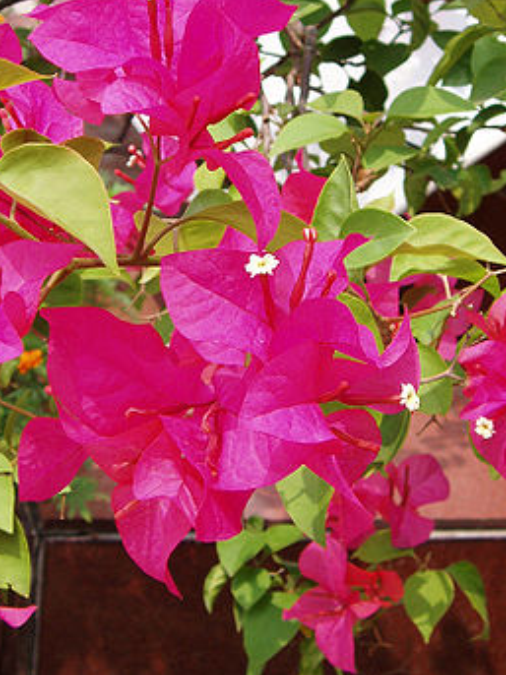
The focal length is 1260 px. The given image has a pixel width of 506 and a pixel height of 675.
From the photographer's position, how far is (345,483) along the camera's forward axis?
48 cm

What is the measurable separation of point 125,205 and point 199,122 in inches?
3.6

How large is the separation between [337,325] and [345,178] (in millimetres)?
120

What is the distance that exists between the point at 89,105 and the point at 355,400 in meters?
0.17

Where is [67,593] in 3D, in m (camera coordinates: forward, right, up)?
(1.54, -0.23, -0.31)

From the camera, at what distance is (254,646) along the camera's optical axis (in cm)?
102

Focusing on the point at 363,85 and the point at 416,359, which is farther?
the point at 363,85

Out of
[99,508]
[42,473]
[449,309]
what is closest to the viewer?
[42,473]

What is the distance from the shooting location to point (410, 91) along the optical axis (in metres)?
0.83

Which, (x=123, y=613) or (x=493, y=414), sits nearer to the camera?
(x=493, y=414)

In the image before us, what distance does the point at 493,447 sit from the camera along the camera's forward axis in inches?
25.9

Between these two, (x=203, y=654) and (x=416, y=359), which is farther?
(x=203, y=654)

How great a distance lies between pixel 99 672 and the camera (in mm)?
1576

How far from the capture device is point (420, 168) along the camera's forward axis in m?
1.04

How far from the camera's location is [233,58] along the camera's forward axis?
17.5 inches

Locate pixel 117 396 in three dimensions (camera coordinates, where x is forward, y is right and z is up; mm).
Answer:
(461, -50, -22)

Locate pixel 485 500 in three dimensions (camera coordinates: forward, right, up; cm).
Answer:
(164, 30, -21)

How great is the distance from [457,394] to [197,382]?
1402 mm

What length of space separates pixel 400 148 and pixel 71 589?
87 centimetres

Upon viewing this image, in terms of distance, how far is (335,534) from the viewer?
2.73 feet

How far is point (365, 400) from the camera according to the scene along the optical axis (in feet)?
1.51

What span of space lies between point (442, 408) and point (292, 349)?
0.20 meters

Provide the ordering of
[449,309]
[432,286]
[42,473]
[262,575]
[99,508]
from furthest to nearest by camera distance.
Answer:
[99,508] > [262,575] > [432,286] > [449,309] > [42,473]
